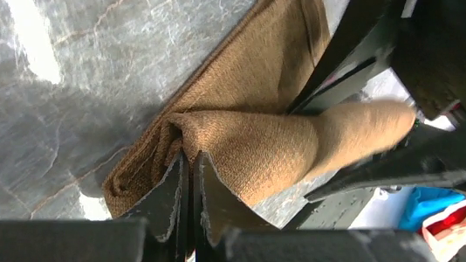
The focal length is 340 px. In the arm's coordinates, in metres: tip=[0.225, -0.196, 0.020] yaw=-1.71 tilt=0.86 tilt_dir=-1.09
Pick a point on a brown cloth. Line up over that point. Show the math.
Brown cloth: at (224, 114)
Where the gripper would land: (169, 148)
Gap right in the picture ≈ 0.024 m
Gap up in the picture ≈ 0.014 m
Picture right, in the arm's axes = (cos(yaw), sin(yaw)) = (cos(-1.71), sin(-1.71)) = (-0.139, -0.990)
Picture up, in the arm's axes = (-sin(yaw), cos(yaw)) = (0.990, -0.139)
Move = gap right × picture right + gap up × picture up = 0.024 × (-0.139, -0.990) + 0.014 × (0.990, -0.139) = (0.011, -0.026) m
New position = tip + move = (0.225, -0.196) + (0.011, -0.026) = (0.236, -0.222) m
Length of the move = √(0.011² + (-0.026)²) = 0.028 m
Lined up before moving (within 0.02 m)? 0.028 ≥ 0.02, so no
